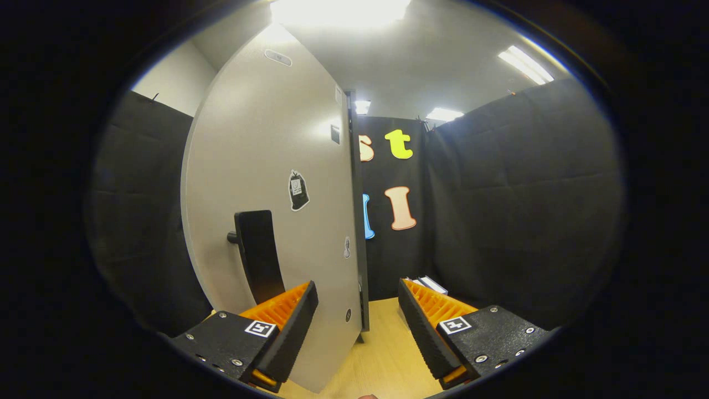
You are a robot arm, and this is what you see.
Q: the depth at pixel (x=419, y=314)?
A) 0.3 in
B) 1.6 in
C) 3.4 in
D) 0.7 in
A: C) 3.4 in
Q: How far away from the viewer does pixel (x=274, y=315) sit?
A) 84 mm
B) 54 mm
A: A) 84 mm
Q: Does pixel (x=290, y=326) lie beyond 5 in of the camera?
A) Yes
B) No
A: B) No
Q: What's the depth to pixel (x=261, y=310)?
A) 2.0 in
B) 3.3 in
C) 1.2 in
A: B) 3.3 in
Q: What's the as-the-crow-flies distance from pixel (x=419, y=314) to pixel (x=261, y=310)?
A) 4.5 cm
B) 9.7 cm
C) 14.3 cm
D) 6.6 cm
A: B) 9.7 cm
